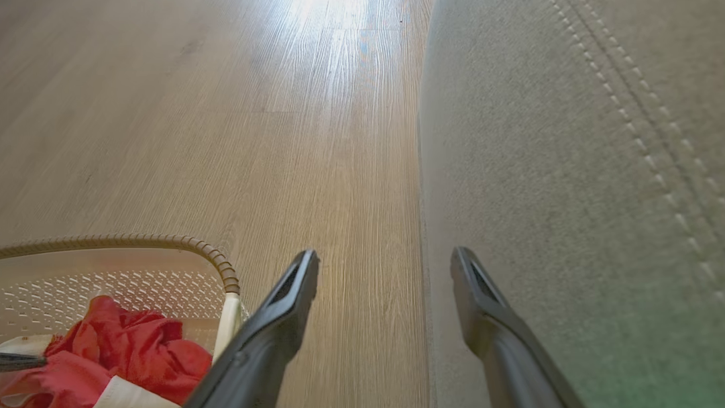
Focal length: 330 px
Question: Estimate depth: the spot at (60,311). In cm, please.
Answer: 30

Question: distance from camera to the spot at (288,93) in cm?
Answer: 62

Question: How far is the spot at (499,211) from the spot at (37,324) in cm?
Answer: 40

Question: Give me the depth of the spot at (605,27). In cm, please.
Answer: 12

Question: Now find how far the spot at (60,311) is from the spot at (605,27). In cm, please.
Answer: 44

